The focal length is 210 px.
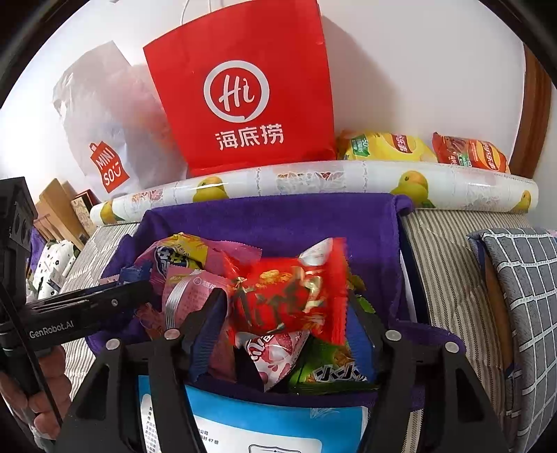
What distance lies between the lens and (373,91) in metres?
0.27

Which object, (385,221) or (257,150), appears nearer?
(385,221)

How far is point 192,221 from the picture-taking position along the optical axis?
0.882 ft

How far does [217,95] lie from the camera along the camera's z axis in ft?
0.70

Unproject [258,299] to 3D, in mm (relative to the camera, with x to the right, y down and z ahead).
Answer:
(-15, 38, 129)

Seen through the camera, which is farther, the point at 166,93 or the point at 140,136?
the point at 140,136

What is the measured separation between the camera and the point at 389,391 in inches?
1.79

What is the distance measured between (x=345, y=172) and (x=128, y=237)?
0.28 m

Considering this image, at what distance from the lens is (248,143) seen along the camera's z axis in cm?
26.4

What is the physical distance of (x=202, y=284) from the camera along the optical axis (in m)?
0.14

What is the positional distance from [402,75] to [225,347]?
43.1 cm

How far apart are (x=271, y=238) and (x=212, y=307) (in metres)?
0.15

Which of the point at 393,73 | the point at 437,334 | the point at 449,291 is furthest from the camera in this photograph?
the point at 393,73

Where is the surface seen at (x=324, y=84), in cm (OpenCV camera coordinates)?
(4.6, -17.1, 19.3)

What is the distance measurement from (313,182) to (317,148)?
0.194ft

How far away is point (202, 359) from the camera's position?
0.230ft

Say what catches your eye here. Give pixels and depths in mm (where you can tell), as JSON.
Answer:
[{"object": "checked cushion", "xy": [522, 296]}, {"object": "blue-white package", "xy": [265, 428]}, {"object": "pink packet", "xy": [188, 292], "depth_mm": 134}, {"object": "green packet", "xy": [327, 369], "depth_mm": 118}, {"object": "red paper bag", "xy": [240, 94], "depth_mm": 210}, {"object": "red snack packet", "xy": [289, 300], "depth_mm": 125}]

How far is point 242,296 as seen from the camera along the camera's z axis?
0.13 metres
